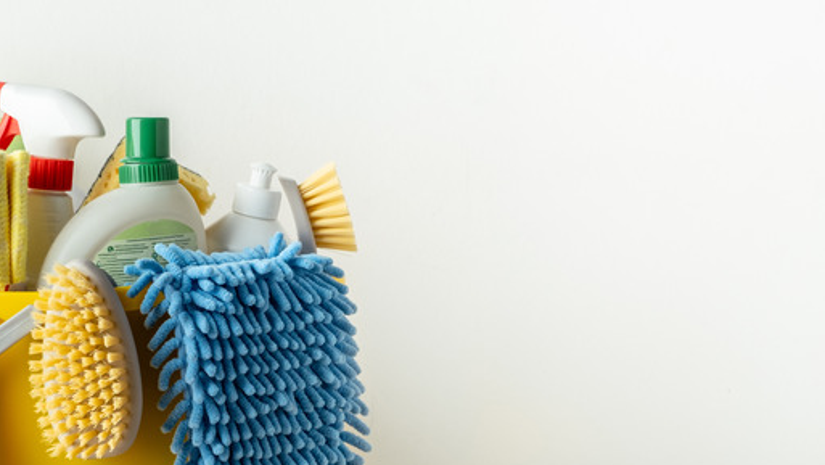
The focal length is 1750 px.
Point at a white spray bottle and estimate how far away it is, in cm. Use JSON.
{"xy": [45, 155], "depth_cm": 120.6}
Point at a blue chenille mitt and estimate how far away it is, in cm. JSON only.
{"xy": [256, 391], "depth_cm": 108.1}
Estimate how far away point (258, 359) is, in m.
1.09
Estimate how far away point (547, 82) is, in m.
1.40
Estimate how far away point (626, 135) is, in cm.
140.4
